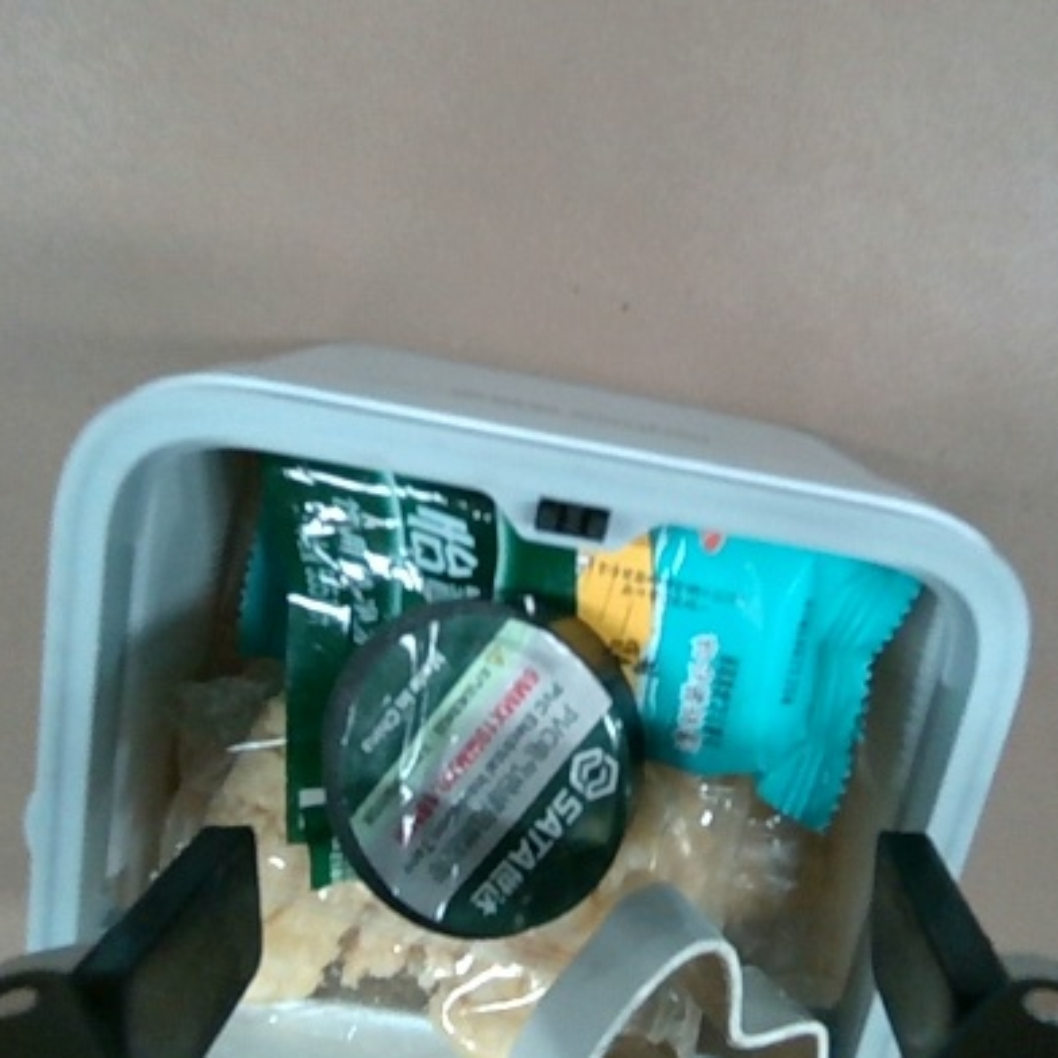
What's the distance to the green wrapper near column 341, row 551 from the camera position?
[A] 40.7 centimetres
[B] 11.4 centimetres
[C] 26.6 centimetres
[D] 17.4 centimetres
D
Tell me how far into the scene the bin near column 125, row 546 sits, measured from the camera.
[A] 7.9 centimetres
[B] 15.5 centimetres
B
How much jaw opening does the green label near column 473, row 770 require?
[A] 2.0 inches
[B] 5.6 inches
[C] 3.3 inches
A
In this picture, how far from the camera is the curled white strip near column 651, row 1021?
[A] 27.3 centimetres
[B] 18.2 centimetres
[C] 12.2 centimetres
B
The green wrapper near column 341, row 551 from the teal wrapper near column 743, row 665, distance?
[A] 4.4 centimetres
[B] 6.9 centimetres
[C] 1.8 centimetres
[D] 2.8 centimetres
B
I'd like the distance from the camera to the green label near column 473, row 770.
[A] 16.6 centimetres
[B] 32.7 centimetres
A
